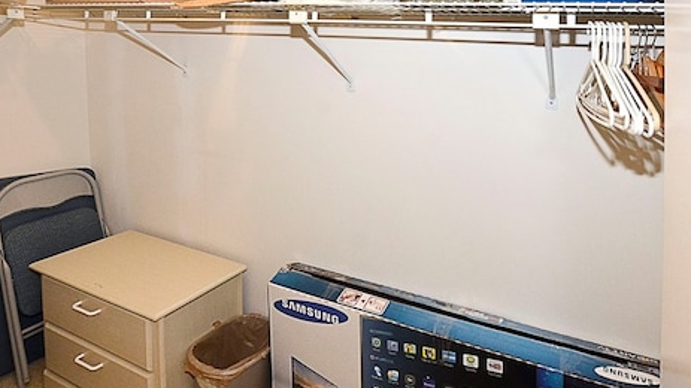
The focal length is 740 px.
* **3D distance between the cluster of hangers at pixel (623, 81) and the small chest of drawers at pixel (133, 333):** 147 cm
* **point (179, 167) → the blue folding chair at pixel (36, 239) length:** 53 cm
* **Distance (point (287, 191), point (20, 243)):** 92 cm
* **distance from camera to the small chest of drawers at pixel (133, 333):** 210 cm
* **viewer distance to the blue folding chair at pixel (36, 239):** 246 cm
